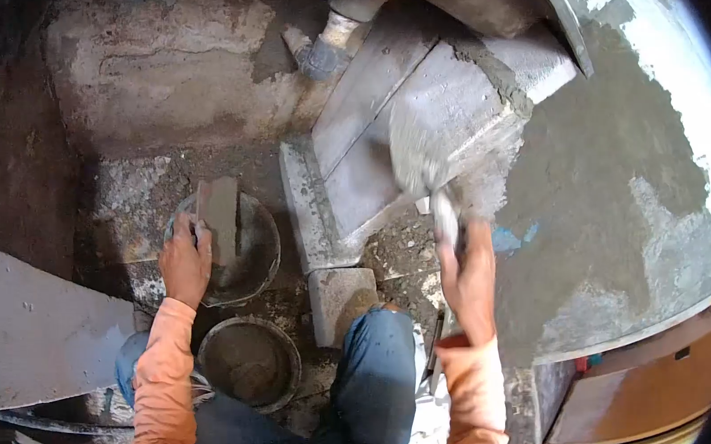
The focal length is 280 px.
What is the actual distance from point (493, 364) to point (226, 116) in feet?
2.827

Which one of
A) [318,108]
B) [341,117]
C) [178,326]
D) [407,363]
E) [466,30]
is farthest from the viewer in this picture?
[318,108]

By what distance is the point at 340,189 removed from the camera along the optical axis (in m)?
0.766

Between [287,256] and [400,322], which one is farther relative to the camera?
[287,256]

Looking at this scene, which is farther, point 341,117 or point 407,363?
point 341,117

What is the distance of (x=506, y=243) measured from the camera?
1105 mm

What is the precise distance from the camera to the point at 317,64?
1.311 feet

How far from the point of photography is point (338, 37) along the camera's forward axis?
36.5cm

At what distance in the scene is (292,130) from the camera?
2.901ft

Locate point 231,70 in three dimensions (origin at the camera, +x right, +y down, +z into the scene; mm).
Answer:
(-300, -386, 561)

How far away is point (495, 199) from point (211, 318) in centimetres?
122.8

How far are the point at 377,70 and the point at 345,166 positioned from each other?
27.1 centimetres

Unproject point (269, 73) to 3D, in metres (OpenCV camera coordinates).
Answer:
(-0.216, -0.392, 0.620)

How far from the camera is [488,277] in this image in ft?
1.028

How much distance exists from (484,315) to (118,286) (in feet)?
2.768

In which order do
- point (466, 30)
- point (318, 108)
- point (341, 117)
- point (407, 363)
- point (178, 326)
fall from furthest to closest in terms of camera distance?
1. point (318, 108)
2. point (341, 117)
3. point (407, 363)
4. point (466, 30)
5. point (178, 326)

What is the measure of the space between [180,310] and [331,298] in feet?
1.517

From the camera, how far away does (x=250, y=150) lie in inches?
34.10

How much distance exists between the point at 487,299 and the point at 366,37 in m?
0.653

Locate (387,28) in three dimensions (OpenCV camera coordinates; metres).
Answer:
(0.085, -0.453, 0.525)

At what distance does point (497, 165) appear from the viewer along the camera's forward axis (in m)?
1.146

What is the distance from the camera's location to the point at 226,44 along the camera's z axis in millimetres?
484

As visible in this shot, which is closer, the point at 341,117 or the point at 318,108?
the point at 341,117
